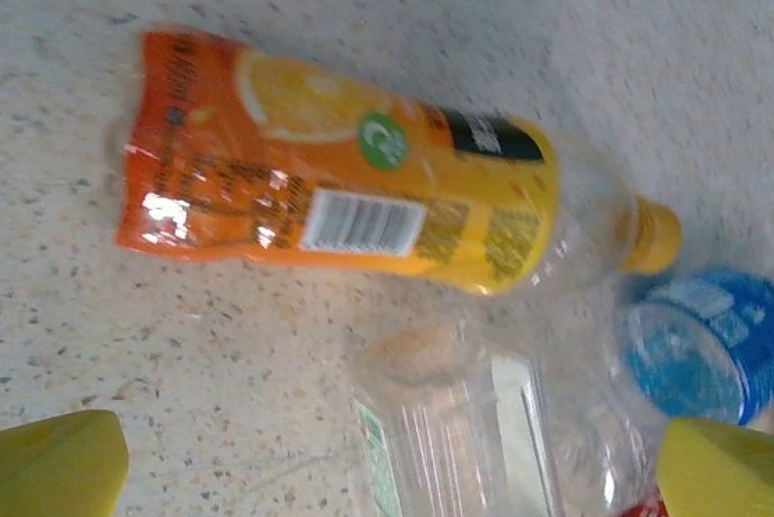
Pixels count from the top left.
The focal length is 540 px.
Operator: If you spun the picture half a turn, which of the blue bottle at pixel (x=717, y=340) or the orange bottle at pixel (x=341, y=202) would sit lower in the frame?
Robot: the orange bottle
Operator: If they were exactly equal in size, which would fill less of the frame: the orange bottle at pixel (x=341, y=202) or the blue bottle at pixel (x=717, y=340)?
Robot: the blue bottle
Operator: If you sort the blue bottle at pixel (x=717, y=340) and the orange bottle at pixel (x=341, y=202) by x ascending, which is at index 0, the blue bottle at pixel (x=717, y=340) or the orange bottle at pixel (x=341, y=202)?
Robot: the orange bottle
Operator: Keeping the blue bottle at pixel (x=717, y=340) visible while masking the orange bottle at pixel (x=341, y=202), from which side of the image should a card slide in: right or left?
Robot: left
